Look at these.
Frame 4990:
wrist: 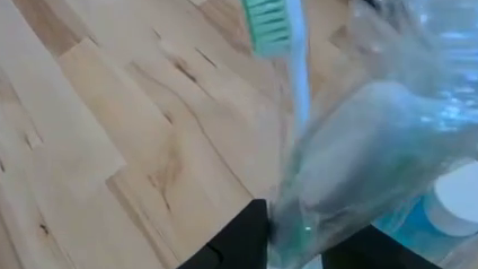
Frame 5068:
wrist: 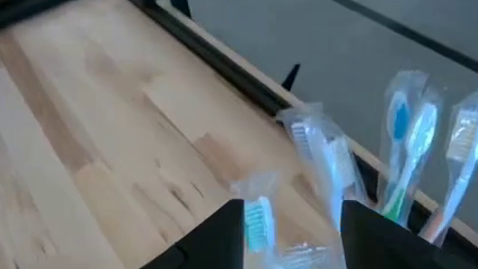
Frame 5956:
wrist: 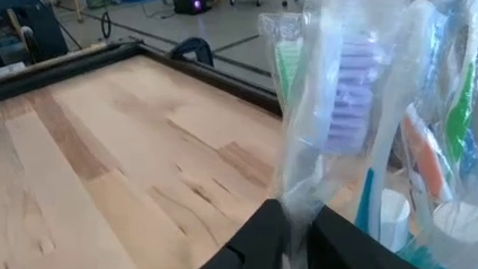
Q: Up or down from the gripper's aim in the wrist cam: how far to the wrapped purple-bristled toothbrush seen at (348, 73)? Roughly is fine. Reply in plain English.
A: It's 38 mm up.
